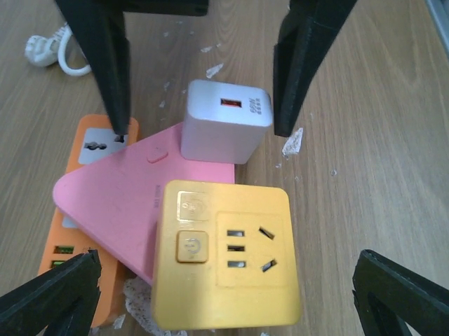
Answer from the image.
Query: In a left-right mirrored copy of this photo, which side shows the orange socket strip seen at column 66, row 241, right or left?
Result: Right
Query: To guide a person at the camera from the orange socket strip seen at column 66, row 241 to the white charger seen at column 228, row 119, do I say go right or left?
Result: Right
